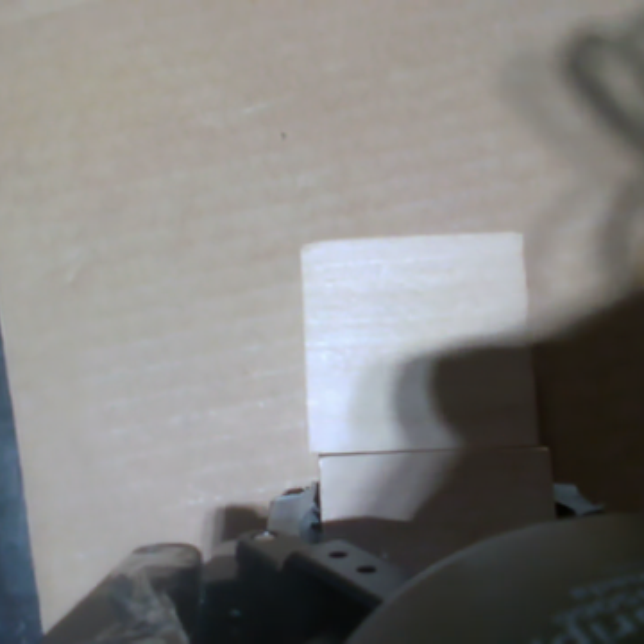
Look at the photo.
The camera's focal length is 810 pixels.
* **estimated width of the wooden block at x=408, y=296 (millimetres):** 40
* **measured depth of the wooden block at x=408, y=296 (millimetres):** 181
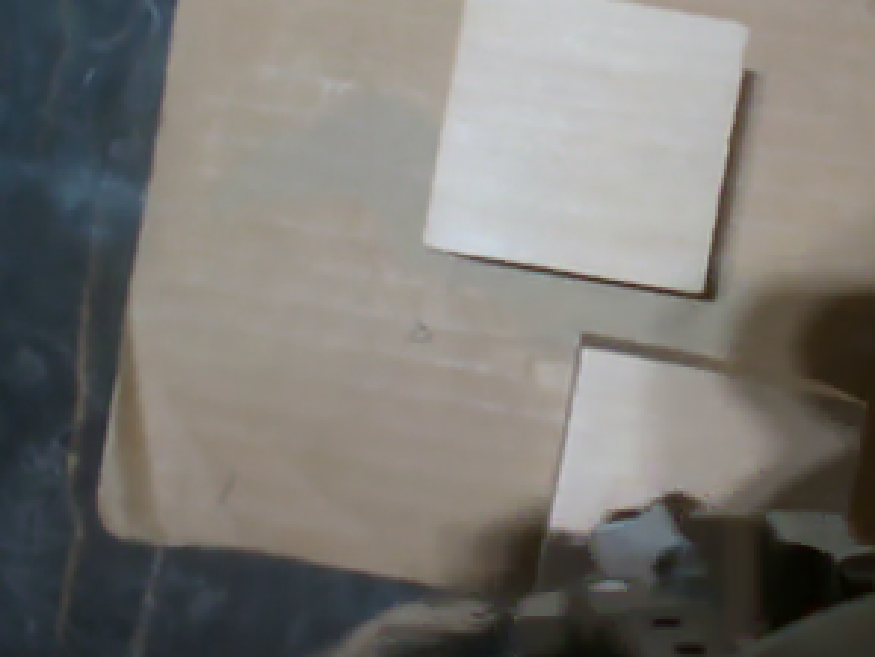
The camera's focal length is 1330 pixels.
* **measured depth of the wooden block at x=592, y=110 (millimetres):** 232
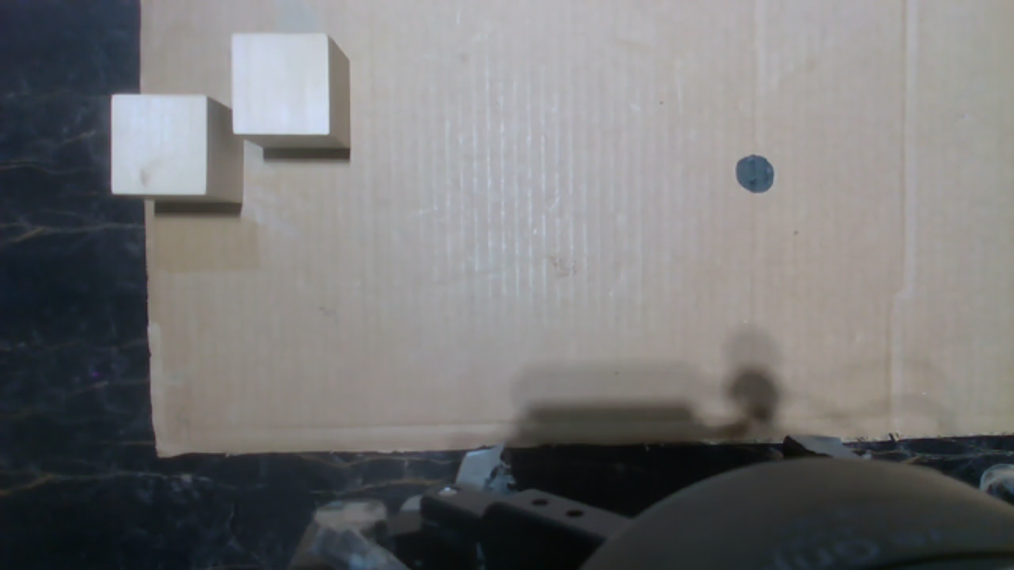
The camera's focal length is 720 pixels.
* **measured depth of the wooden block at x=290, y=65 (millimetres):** 360
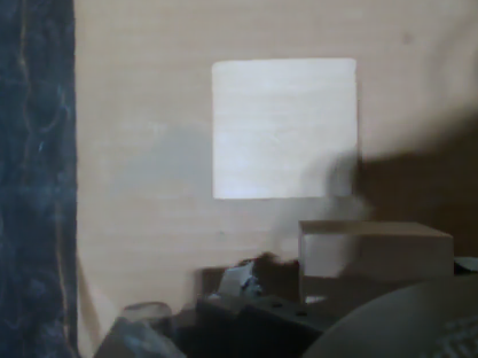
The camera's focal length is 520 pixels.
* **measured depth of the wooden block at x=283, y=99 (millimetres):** 180
